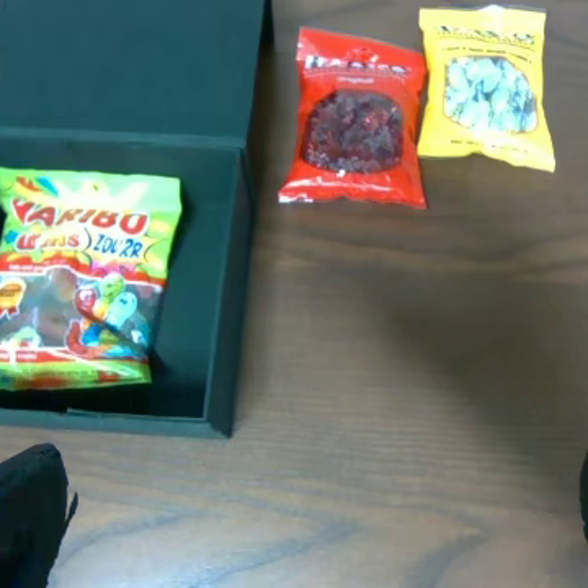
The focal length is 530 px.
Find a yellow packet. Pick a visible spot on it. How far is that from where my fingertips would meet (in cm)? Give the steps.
Where the fingertips would meet: pixel (314, 485), depth ≈ 9.5 cm
Yellow packet: pixel (485, 43), depth ≈ 45.9 cm
Ahead = object depth - fingertip depth = 45.9 - 9.5 = 36.4 cm
Right of the fingertips ≈ 14.9 cm
Down from the fingertips ≈ -25.0 cm
Distance = √(ahead² + right² + down²) = √(36.4² + 14.9² + (-25.0)²) = 46.6 cm
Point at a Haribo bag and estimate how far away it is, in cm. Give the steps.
Pixel: (64, 334)
Opposite edges: (35, 387), (76, 172)
Size in the image = √((76 - 35)² + (387 - 172)²) = 219 px
True size ≈ 15.6 cm
Distance from the camera = focal length × true size / size in the image = 530 × 15.6 / 219 = 37.8 cm
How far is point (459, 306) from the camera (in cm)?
39.6
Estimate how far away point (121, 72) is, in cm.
37.0
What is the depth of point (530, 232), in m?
0.420
